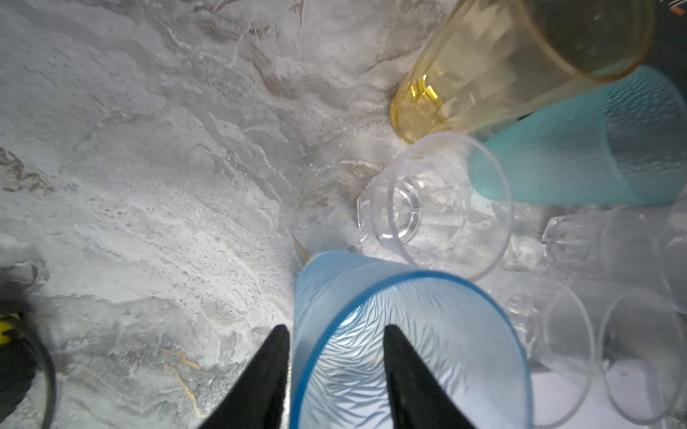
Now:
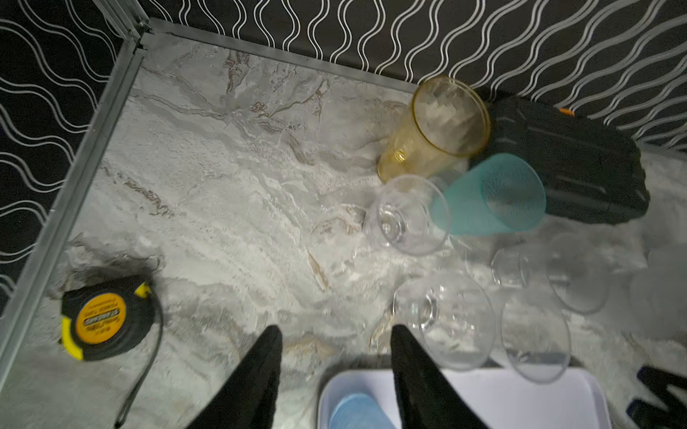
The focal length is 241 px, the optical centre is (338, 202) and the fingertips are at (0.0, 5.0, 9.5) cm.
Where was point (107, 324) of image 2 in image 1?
out of view
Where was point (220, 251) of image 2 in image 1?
[148, 245]
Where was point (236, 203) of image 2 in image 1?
[168, 166]
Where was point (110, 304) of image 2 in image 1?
out of view
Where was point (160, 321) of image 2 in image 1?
[47, 369]
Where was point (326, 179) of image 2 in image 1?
[316, 121]
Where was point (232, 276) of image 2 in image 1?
[172, 284]
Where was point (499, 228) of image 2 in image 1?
[614, 197]
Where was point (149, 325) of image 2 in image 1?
[28, 379]
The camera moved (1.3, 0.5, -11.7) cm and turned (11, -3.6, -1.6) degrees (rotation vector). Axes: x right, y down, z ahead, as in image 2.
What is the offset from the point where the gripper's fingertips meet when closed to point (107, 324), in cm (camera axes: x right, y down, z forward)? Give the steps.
Match in image 1: out of view, so can't triangulate
Estimated depth ≈ 23.2 cm
Right of the camera ≈ -22.3 cm
Down from the camera ≈ 11.0 cm
From the fingertips = (right, down, depth) − fingertips = (-22.3, 11.0, 23.2) − (0.0, 5.0, 9.5) = (-22.3, 6.0, 13.7) cm
Between the fingers? no
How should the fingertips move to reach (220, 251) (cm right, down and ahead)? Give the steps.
Match in image 1: (148, 245)
Lens distortion: small
With the camera's turn undone = (148, 245) rotated by (-11, 3.6, 1.6) degrees = (161, 286)
Parallax in x = 161 − 220 = -59 px
Pixels from centre = 161 − 338 = -177 px
Depth = (focal length × move right − pixels from centre × move ahead) ÷ parallax = (241 × 1.3 − (-177) × (-11.7)) ÷ (-59) = (313.3 − 2070.9) ÷ (-59) = -1757.6 ÷ (-59) = 29.8 cm
Right of the camera ≈ -14.6 cm
Down from the camera ≈ 5.7 cm
From the fingertips = (right, down, depth) − fingertips = (-14.6, 5.7, 29.8) − (0.0, 5.0, 9.5) = (-14.6, 0.7, 20.3) cm
Between the fingers? no
